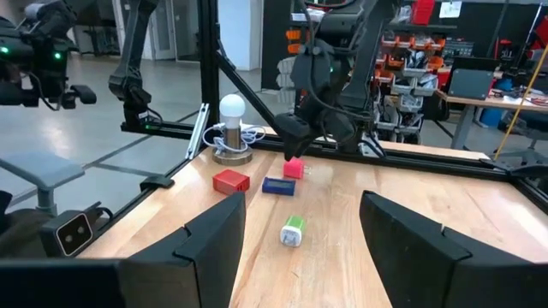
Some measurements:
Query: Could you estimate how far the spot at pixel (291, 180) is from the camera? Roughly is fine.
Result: Looks like 2 feet.
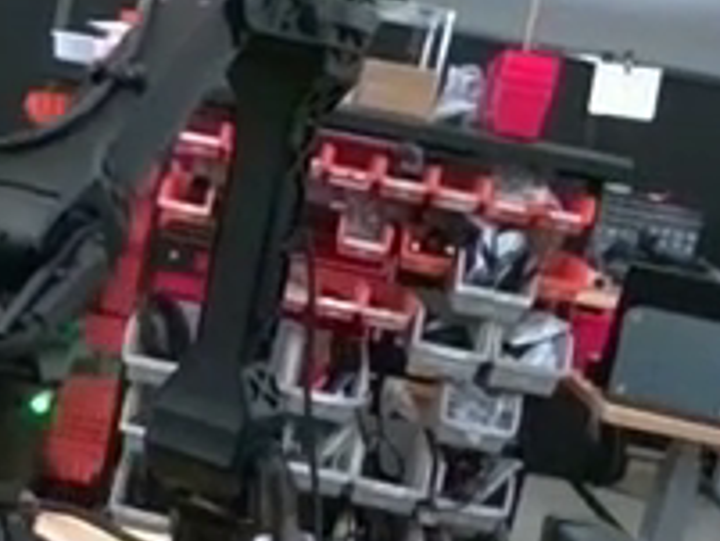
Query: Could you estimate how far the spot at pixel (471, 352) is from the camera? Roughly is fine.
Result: Looks like 8 feet.
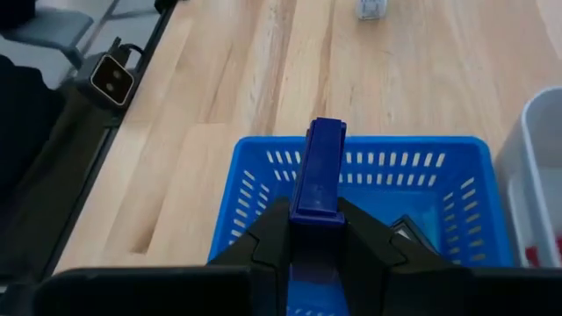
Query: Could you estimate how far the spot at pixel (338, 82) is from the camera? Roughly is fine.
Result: Looks like 1 foot.
